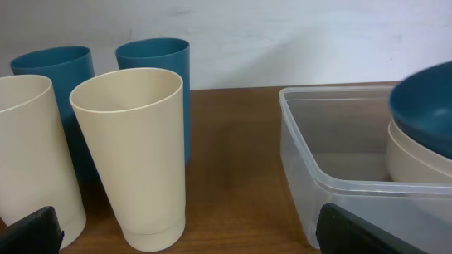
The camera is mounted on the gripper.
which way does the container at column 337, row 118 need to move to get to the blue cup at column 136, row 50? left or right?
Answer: left
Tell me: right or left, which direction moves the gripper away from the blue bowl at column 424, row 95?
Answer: left
